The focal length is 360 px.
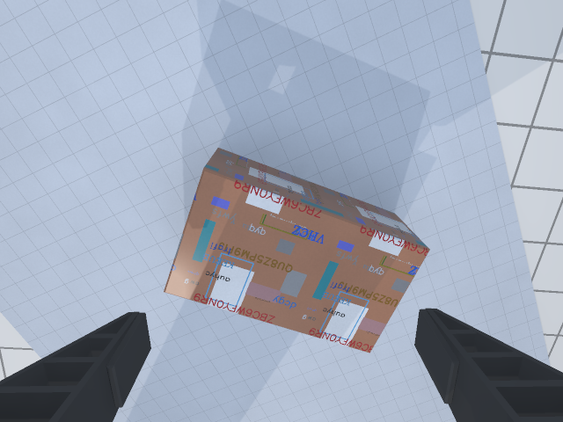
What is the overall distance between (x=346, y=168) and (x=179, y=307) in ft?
0.426

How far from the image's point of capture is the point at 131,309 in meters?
0.217

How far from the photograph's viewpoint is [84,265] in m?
0.206

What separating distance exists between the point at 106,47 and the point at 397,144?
5.93 inches

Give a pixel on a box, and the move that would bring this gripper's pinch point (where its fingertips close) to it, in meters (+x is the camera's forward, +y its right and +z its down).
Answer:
(293,253), offset (0.037, 0.005, -0.021)

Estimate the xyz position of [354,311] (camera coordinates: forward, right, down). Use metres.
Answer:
(0.167, 0.034, 0.047)

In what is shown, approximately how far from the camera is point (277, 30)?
0.550 feet

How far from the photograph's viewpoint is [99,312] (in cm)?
21.7

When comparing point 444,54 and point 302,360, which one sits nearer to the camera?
point 444,54

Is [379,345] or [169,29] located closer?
[169,29]

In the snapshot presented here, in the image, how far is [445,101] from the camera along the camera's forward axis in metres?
0.182

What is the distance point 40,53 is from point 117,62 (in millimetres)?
35

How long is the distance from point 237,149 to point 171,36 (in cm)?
6.0

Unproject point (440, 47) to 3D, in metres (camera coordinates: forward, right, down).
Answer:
(0.173, 0.077, -0.079)

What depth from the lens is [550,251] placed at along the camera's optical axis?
216 millimetres

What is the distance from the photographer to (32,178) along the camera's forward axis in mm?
187

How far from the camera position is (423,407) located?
255mm
